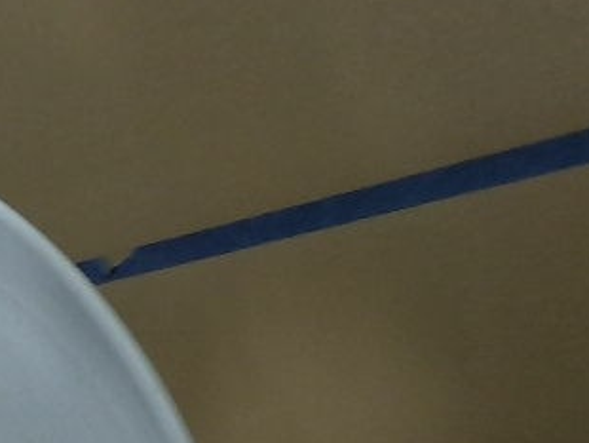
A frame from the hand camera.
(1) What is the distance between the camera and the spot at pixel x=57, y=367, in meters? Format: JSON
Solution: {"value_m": 0.174}
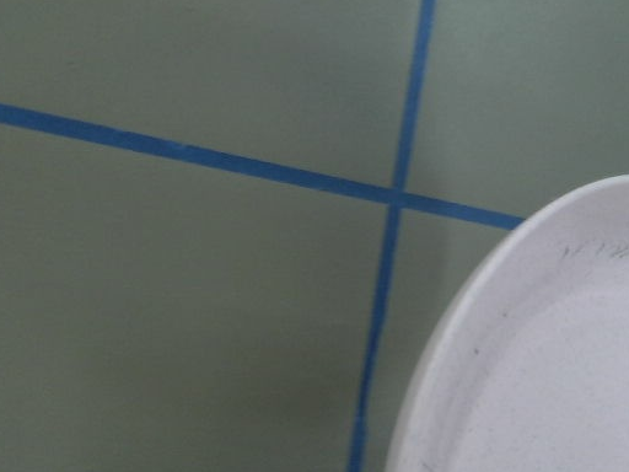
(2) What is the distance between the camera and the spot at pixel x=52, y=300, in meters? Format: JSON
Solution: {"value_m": 0.299}
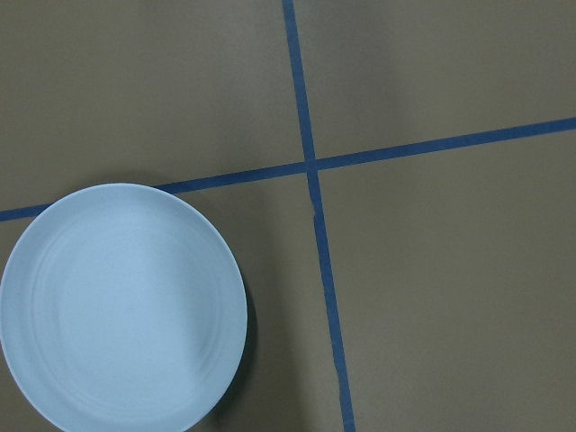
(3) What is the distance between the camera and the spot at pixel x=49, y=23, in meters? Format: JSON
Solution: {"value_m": 0.409}
